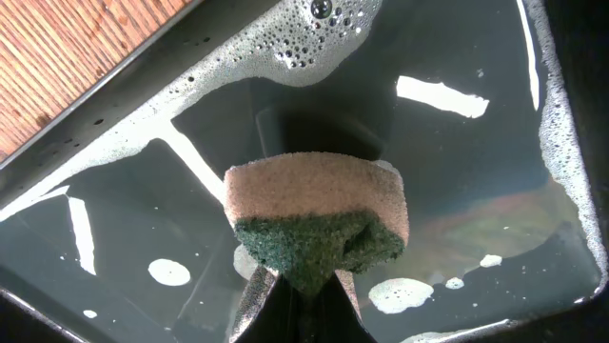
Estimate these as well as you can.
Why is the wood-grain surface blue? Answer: It isn't blue; the wood-grain surface is orange-brown.
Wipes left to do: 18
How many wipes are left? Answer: 18 wipes
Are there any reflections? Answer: Yes, bright white light reflections show on the dark wet surface.
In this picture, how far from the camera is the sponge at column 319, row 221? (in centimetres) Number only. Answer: 7.3
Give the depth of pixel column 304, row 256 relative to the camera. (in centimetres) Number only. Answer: 7.3
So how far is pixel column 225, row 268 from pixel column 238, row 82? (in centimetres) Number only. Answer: 8.6
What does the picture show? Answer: A dark gripper holds a wet two-toned sponge over a dark, soapy tray-like container, with a wood-grain surface in the top left corner.
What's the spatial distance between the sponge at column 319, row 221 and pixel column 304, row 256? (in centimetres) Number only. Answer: 0.9
